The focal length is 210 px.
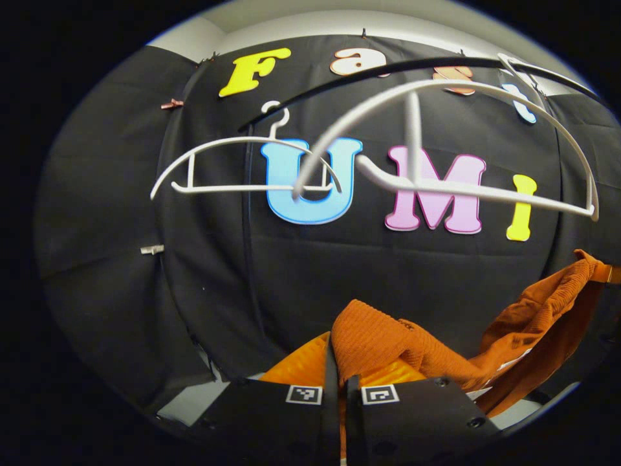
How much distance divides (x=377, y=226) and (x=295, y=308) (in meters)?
0.431

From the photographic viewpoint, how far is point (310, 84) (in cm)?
56.1

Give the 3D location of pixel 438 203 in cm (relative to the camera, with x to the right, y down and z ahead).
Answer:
(38.8, -10.6, 53.7)

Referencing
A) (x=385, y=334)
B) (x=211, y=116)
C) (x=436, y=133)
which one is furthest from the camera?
(x=211, y=116)

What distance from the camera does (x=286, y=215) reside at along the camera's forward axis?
2.131 feet

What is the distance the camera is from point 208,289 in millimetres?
767

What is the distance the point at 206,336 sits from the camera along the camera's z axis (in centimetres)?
80.0

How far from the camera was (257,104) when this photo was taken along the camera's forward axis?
23.99 inches

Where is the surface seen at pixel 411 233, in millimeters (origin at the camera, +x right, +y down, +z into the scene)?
(301, 2, 565)

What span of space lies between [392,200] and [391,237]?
4.95 inches

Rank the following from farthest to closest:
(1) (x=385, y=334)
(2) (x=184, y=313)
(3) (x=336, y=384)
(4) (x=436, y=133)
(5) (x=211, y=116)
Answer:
1. (2) (x=184, y=313)
2. (5) (x=211, y=116)
3. (4) (x=436, y=133)
4. (1) (x=385, y=334)
5. (3) (x=336, y=384)

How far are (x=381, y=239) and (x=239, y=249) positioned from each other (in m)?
0.492

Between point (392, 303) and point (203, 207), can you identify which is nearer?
point (392, 303)

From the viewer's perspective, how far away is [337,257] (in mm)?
630

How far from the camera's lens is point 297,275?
2.208 ft

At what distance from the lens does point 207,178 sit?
0.702 meters

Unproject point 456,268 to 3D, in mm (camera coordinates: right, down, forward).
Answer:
(466, 132, 536)

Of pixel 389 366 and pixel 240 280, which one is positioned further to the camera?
pixel 240 280

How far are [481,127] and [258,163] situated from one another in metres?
0.818

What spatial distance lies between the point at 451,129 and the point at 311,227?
0.612 metres

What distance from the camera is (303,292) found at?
678 millimetres

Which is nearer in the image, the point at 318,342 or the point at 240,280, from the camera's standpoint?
the point at 318,342

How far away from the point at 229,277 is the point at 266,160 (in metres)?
0.501
